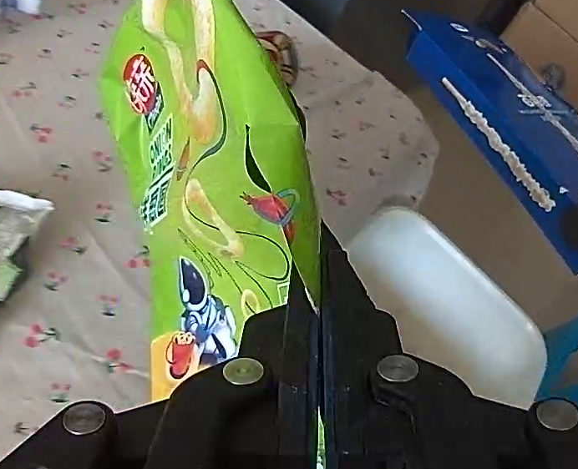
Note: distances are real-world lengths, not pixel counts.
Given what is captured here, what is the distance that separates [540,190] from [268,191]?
0.401ft

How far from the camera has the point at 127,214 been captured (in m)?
0.310

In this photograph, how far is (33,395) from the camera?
230 millimetres

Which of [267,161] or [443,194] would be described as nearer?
[267,161]

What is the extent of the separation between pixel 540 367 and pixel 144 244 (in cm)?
36.8

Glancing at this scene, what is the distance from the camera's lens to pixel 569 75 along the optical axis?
3.431 feet

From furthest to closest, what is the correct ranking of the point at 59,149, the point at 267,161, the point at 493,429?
the point at 59,149 > the point at 267,161 > the point at 493,429

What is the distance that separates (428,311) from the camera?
515 mm

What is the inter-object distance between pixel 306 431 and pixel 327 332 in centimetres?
2.3

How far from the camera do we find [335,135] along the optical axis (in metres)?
0.421

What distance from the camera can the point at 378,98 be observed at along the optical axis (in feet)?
1.548

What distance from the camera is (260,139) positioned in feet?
0.366

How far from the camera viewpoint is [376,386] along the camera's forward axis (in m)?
0.081

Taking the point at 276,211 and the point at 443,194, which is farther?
the point at 443,194

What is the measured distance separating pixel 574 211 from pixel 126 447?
0.165 meters

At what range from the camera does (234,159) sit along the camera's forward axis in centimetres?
11.9

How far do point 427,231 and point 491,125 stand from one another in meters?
0.285

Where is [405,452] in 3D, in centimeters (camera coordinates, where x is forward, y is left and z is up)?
(7.2, -1.7, -3.4)

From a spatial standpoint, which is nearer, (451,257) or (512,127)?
(512,127)

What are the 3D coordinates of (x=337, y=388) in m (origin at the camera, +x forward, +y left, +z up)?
(0.083, -0.008, -0.026)

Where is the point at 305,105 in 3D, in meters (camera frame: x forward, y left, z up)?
(0.425, -0.013, 0.109)

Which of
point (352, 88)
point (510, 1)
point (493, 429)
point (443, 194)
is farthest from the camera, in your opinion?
point (510, 1)

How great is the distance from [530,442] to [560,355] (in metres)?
0.647
